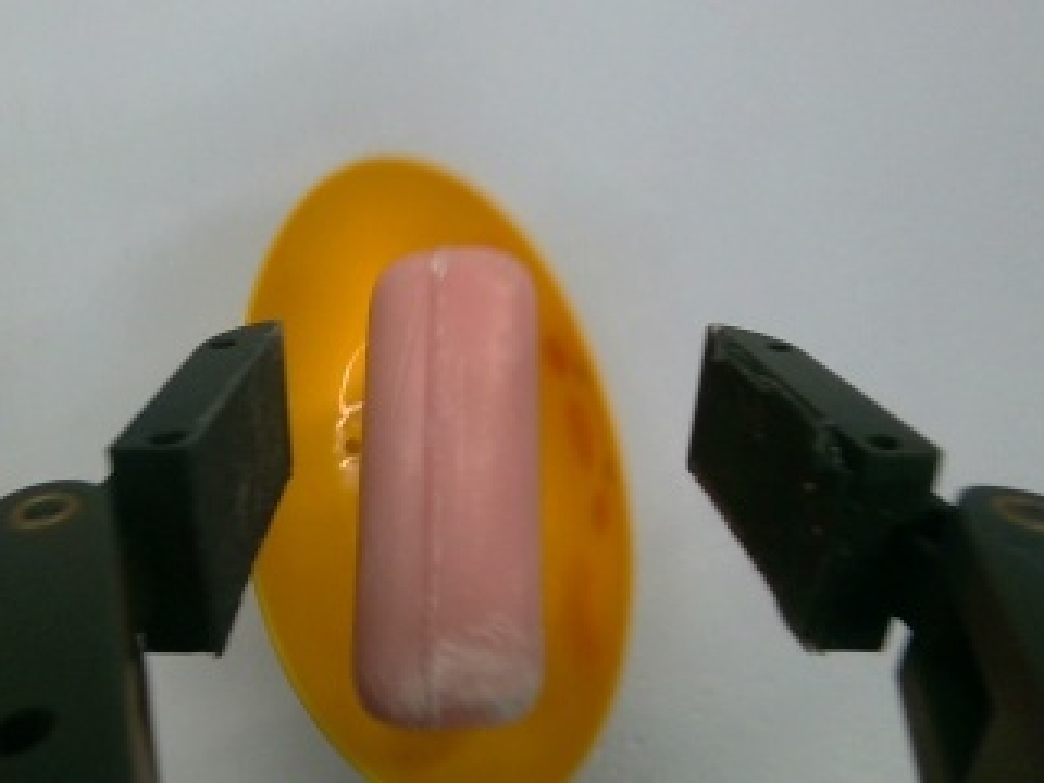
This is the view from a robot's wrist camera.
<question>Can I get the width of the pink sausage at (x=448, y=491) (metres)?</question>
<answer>0.028 metres, roughly.</answer>
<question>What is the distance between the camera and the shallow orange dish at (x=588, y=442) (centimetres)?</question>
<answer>14.2 centimetres, roughly.</answer>
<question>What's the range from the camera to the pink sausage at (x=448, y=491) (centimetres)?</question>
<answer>I'd say 10.6 centimetres.</answer>
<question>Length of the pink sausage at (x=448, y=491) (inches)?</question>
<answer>Approximately 2.9 inches.</answer>
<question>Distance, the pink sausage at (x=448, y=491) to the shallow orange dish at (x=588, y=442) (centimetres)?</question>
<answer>My estimate is 4.6 centimetres.</answer>
